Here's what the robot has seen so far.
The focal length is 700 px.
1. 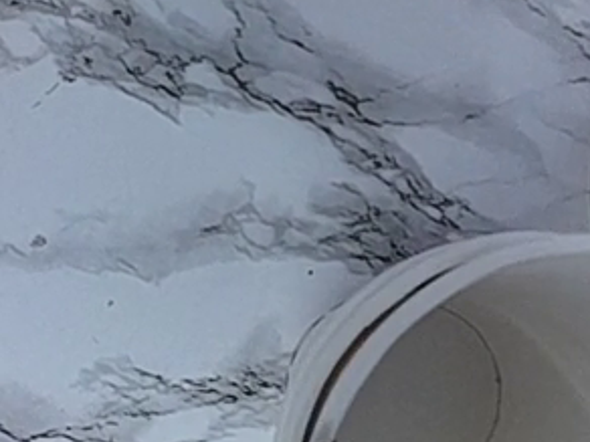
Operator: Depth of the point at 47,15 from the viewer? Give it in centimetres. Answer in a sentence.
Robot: In this image, the depth of the point at 47,15 is roughly 24.4 cm.
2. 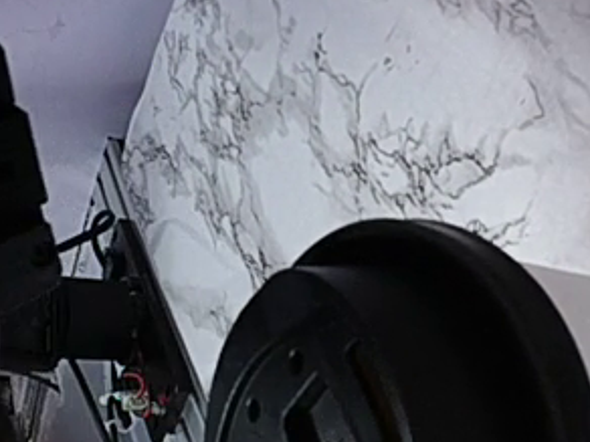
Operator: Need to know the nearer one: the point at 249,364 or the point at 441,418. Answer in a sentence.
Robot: Between the point at 441,418 and the point at 249,364, the nearer to the camera turns out to be the point at 441,418.
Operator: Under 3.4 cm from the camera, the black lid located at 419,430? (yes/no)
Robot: No
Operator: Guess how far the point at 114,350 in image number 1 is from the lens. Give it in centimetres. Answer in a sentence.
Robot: Looking through the camera, the point at 114,350 in image number 1 is about 23.5 cm away.
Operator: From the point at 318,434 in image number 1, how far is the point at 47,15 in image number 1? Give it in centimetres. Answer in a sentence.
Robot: The actual distance between the point at 318,434 in image number 1 and the point at 47,15 in image number 1 is close to 20.8 cm.
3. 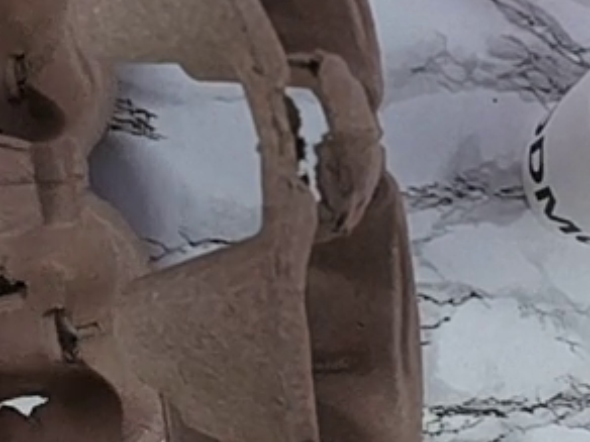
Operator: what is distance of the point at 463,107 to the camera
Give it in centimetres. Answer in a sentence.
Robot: Looking through the camera, the point at 463,107 is about 29.9 cm away.
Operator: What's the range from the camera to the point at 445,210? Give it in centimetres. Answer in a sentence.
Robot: From the viewpoint of this photo, the point at 445,210 is 29.2 cm away.
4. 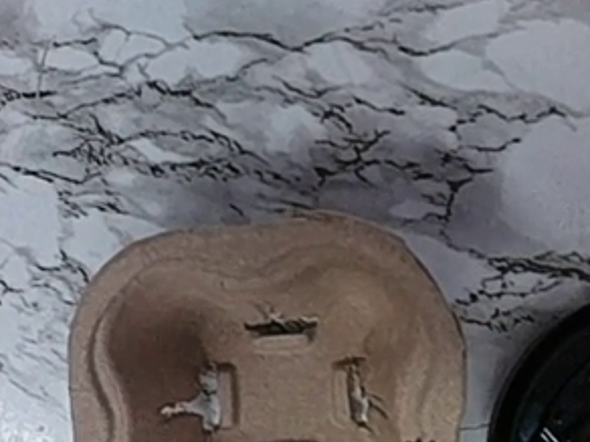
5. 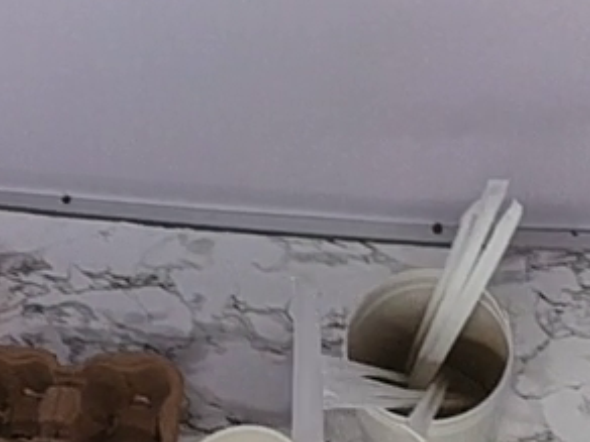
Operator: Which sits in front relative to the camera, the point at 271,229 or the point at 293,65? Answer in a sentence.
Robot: Of the point at 271,229 and the point at 293,65, nearest the camera position is the point at 293,65.
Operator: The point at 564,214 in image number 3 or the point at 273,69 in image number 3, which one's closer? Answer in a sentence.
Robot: Between the point at 273,69 in image number 3 and the point at 564,214 in image number 3, the one that comes first in depth is the point at 273,69 in image number 3.
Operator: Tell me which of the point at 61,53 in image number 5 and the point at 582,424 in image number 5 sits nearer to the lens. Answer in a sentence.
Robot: In the depth comparison of the point at 61,53 in image number 5 and the point at 582,424 in image number 5, the closer one is the point at 582,424 in image number 5.
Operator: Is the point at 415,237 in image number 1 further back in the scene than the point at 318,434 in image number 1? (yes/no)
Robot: Yes
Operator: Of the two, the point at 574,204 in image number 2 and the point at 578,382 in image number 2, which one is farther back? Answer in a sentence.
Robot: Measured from the camera, the farther of the point at 574,204 in image number 2 and the point at 578,382 in image number 2 is the point at 574,204 in image number 2.
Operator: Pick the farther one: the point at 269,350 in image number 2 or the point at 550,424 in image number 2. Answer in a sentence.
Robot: Of the two, the point at 269,350 in image number 2 and the point at 550,424 in image number 2, the farther is the point at 269,350 in image number 2.
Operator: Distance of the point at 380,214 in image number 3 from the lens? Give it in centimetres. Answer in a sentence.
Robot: The point at 380,214 in image number 3 is at a depth of 14.3 cm.
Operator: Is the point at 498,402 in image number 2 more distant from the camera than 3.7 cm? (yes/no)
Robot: Yes
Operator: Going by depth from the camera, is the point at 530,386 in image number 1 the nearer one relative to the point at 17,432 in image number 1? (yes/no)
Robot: Yes
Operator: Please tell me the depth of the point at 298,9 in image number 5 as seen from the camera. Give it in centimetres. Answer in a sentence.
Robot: The depth of the point at 298,9 in image number 5 is 49.8 cm.
